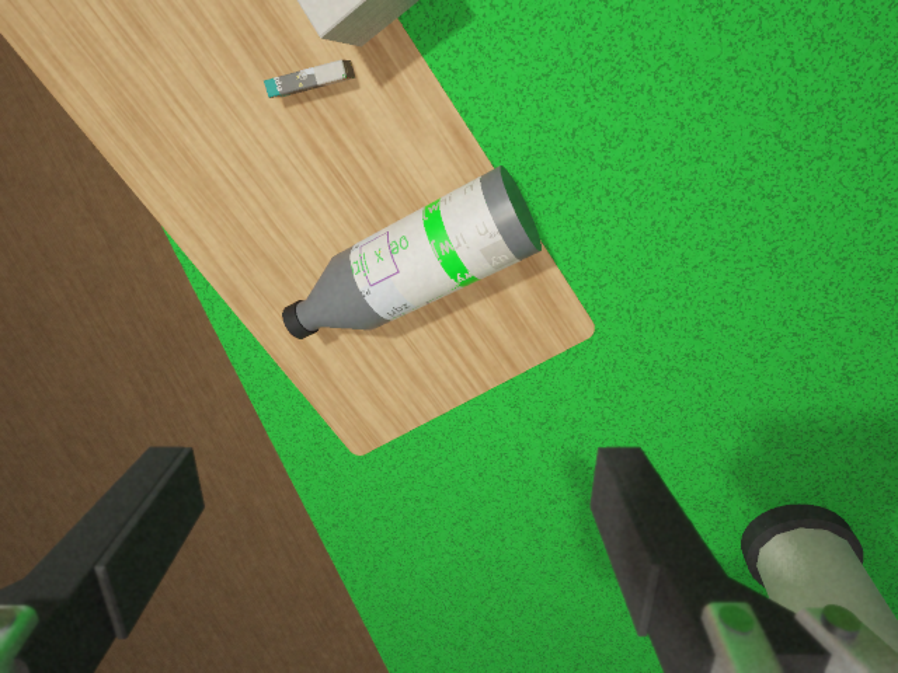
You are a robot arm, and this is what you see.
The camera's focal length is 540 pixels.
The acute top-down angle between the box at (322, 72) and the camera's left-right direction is 12 degrees.
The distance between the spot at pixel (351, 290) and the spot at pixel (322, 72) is 153 millimeters.
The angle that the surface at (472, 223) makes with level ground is 18 degrees.
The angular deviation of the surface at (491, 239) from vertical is 82 degrees.
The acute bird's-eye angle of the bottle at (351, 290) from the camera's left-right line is 29 degrees.
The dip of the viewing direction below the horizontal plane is 63 degrees.
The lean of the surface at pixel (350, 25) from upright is 0 degrees.
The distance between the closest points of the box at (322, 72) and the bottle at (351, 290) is 102 millimeters.
